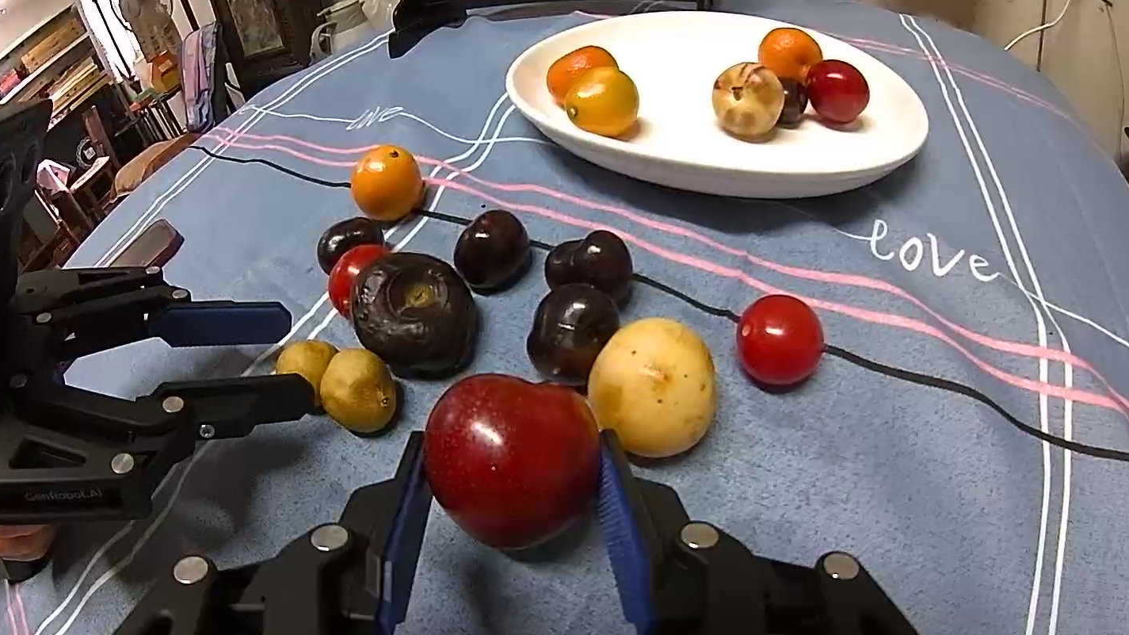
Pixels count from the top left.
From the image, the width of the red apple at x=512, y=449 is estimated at 4 cm.
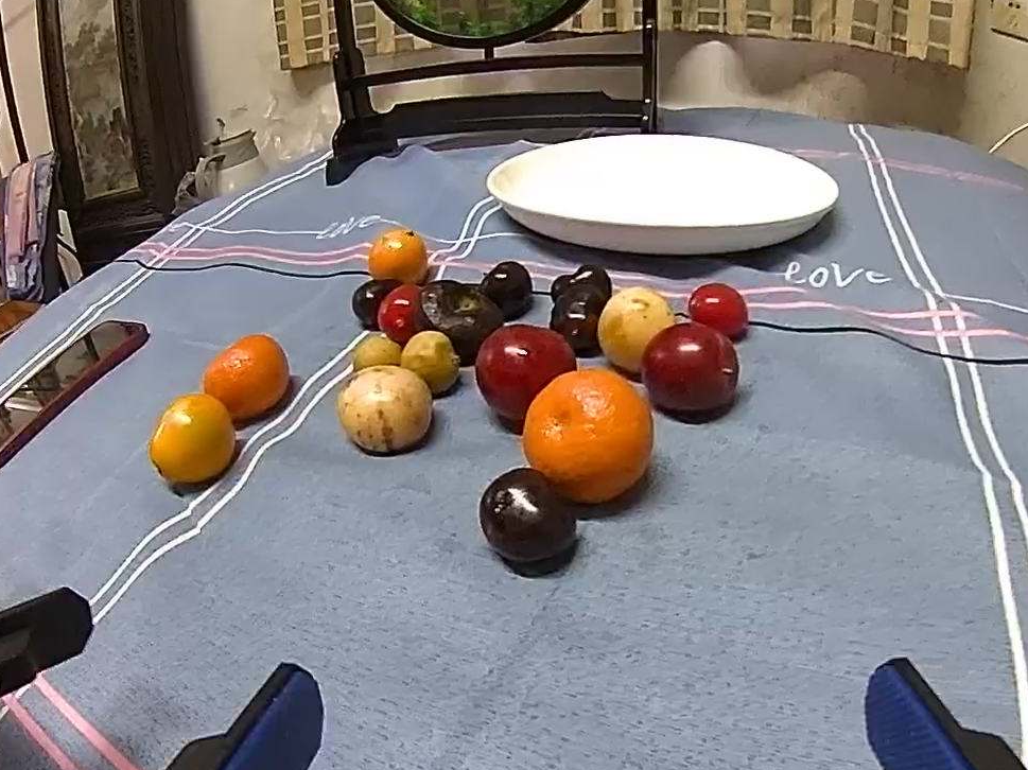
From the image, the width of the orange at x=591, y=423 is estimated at 5 cm.
